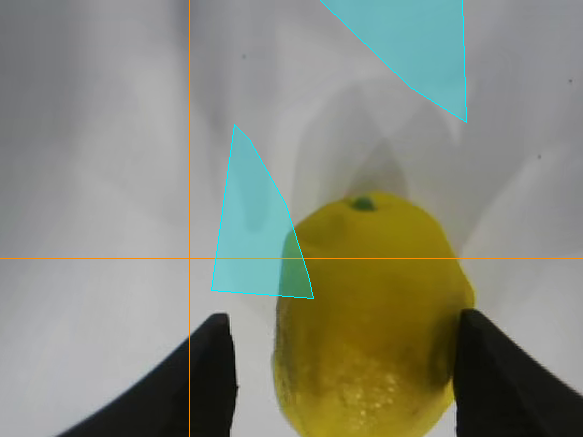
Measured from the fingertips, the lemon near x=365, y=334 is 10 millimetres away.
